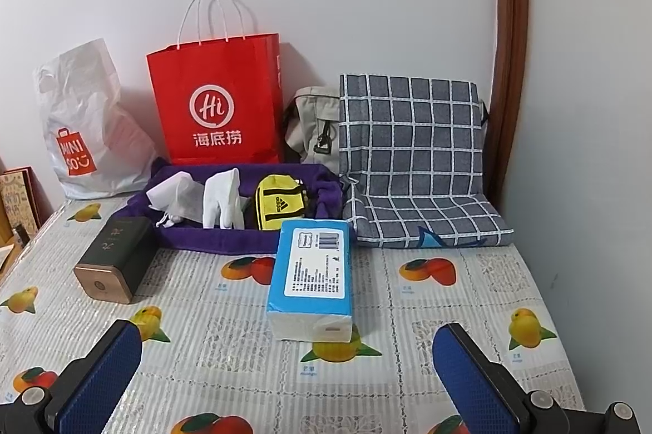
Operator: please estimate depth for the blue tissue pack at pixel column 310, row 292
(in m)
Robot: 0.358 m.
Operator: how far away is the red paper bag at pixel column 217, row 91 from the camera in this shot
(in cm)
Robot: 57.4 cm.
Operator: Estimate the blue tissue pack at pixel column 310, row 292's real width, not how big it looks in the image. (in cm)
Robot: 8.8 cm.
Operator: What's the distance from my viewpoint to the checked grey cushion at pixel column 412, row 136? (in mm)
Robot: 545 mm.
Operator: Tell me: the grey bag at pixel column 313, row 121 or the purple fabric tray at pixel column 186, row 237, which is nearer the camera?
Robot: The purple fabric tray.
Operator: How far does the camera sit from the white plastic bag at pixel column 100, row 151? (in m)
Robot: 0.566 m.
